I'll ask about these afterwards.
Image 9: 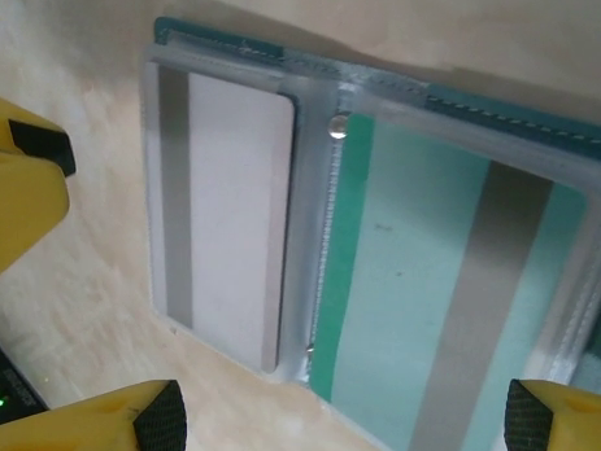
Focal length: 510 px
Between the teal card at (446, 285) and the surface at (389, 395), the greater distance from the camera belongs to the surface at (389, 395).
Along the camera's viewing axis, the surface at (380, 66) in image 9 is 118 mm out.
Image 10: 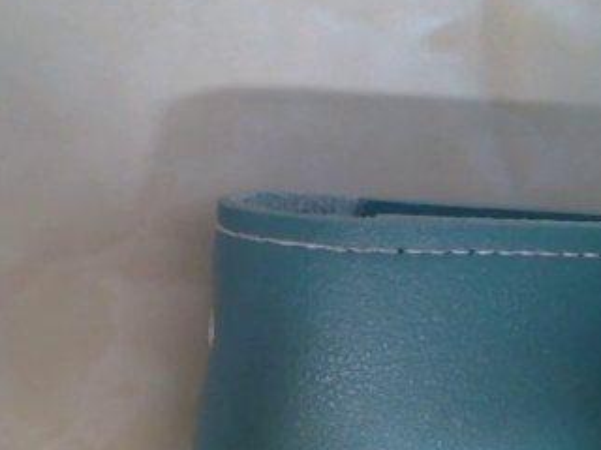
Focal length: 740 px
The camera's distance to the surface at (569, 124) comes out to 109 mm.
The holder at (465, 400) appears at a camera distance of 91 mm.
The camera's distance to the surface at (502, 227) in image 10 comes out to 86 mm.
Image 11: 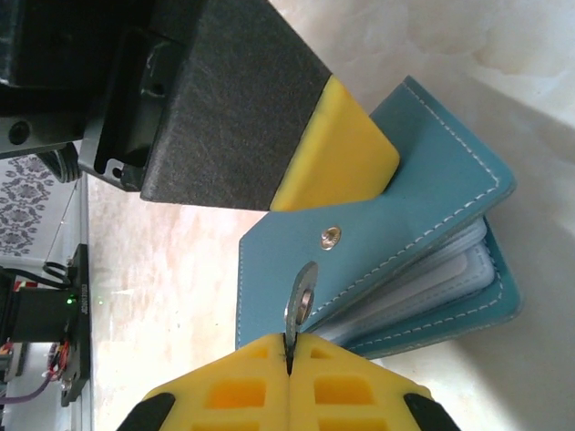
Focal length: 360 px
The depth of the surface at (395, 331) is 108 mm.
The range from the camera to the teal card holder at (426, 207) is 95 mm.
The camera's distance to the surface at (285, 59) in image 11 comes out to 78 mm.
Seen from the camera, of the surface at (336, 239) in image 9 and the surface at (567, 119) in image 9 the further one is the surface at (336, 239) in image 9.
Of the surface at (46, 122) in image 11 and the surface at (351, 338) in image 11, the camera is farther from the surface at (351, 338) in image 11.
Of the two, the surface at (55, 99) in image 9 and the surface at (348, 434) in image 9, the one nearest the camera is the surface at (348, 434) in image 9.
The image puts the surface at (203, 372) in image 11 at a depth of 71 mm.
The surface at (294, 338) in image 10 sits 81 mm from the camera.
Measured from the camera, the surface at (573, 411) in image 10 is 97 mm away.
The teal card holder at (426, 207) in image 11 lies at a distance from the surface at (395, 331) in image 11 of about 40 mm.
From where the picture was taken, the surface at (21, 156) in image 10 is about 81 mm away.
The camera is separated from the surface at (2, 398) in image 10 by 86 mm.
